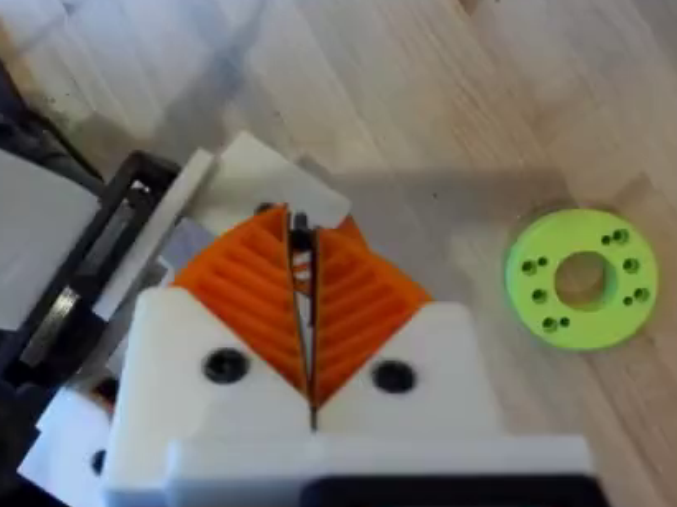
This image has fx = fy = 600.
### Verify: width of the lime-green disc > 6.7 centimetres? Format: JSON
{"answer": true}

